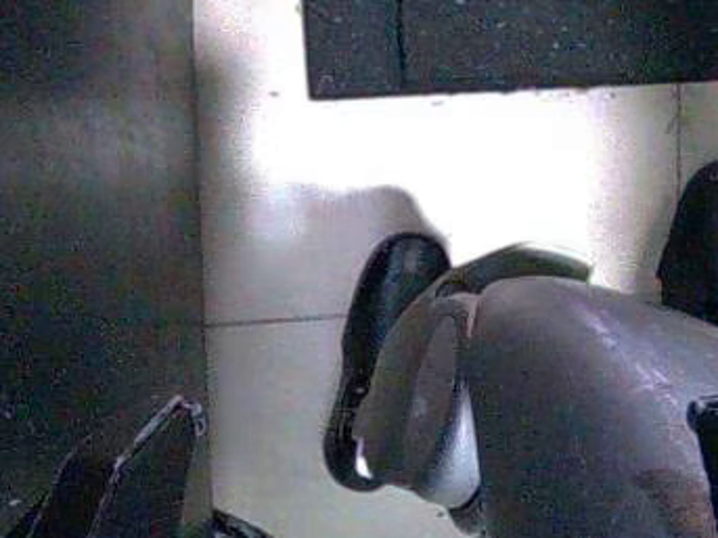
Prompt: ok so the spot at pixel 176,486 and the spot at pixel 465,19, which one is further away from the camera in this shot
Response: Probably the spot at pixel 465,19.

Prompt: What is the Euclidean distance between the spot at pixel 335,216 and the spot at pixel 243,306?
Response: Just about 0.100 metres.

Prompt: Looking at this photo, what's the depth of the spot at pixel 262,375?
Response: That's 0.681 metres.

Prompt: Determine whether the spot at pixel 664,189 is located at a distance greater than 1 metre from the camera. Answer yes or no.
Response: no

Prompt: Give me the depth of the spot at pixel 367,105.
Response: That's 0.645 metres.

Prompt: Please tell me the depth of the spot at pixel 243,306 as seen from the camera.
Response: It's roughly 0.665 metres from the lens.

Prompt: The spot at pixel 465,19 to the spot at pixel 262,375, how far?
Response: They're about 0.311 metres apart.

